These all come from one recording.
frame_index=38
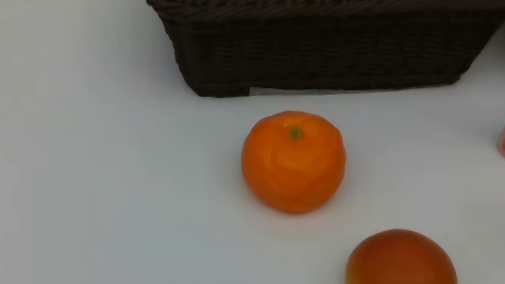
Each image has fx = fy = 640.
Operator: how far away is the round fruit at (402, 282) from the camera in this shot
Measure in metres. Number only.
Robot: 0.36
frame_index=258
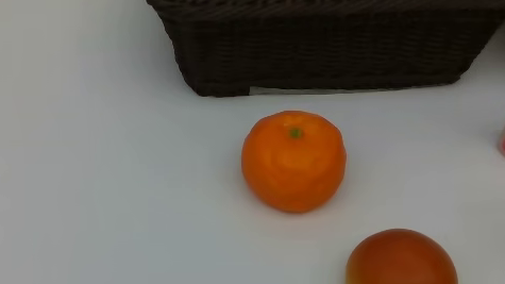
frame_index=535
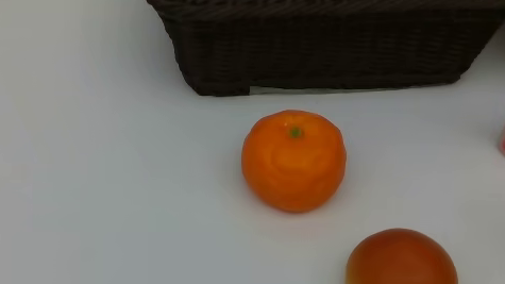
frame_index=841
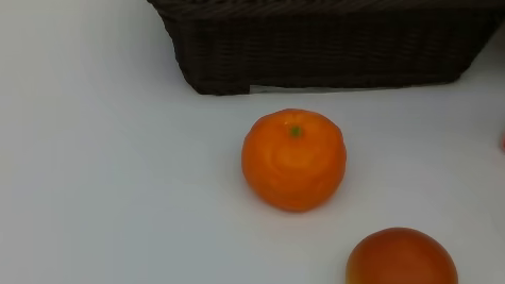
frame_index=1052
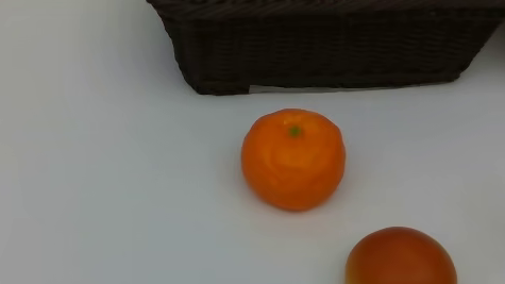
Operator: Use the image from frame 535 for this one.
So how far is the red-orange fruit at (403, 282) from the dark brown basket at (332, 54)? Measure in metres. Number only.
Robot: 0.19
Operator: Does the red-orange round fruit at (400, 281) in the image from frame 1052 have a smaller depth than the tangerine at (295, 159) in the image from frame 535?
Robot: Yes
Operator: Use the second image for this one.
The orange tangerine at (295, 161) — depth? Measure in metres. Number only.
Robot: 0.41
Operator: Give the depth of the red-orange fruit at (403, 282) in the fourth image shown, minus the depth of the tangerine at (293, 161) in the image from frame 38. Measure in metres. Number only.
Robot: -0.06
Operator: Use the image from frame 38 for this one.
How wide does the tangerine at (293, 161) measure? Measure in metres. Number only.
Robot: 0.07
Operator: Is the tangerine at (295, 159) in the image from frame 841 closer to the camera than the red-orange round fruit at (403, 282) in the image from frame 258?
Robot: No
